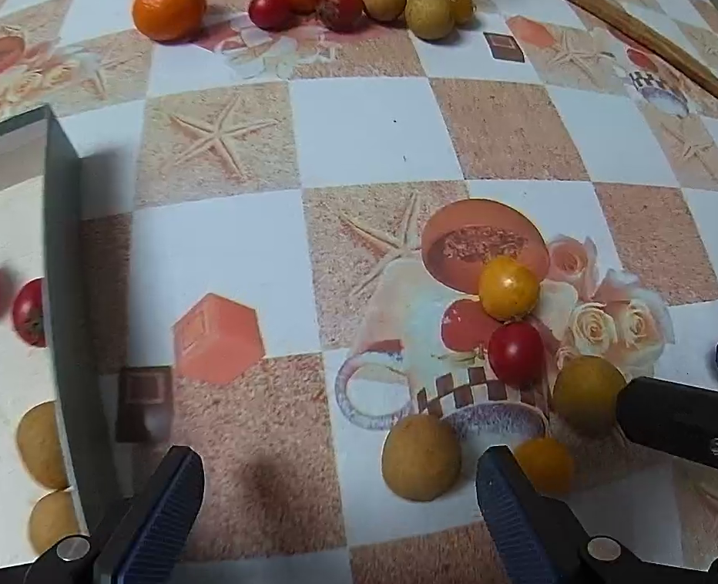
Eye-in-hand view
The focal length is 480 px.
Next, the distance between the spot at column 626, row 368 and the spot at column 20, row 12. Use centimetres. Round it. About 40 centimetres
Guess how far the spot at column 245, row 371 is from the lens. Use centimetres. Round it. About 15 centimetres
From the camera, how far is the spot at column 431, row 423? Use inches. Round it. About 5 inches
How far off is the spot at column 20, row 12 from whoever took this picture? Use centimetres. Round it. About 22 centimetres
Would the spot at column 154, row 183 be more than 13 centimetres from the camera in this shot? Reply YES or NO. YES
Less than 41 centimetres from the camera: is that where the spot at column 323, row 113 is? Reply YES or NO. YES
